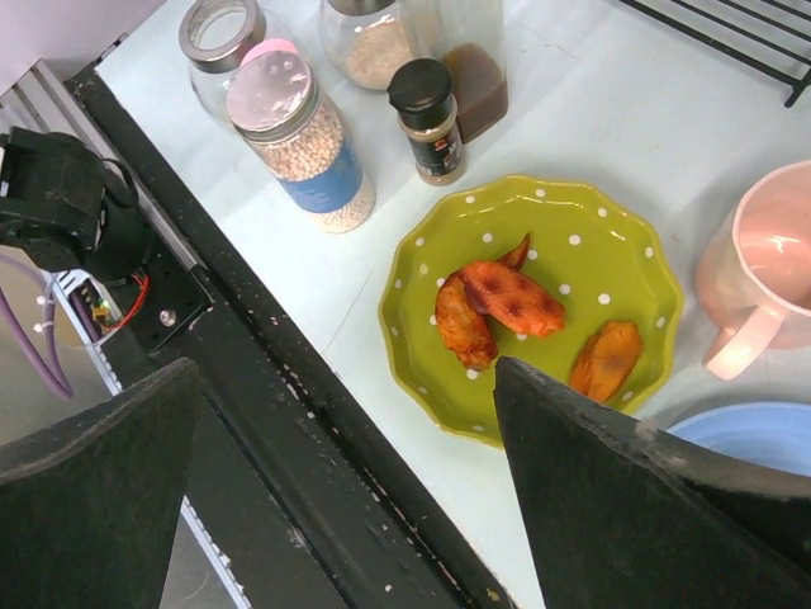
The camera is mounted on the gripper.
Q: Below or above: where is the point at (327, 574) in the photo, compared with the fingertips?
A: In the photo, the point at (327, 574) is below the fingertips.
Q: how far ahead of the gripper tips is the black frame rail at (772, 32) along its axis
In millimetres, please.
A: Approx. 321 millimetres.
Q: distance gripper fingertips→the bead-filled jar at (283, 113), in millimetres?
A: 214 millimetres in a straight line.
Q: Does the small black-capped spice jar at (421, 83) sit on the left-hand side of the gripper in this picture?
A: No
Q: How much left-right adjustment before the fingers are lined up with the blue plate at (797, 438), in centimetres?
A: My estimate is 25.7 centimetres right.
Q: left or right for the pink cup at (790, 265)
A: That's right.
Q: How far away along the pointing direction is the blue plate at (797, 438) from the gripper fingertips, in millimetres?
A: 56 millimetres or so.
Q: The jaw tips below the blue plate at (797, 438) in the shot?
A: No.
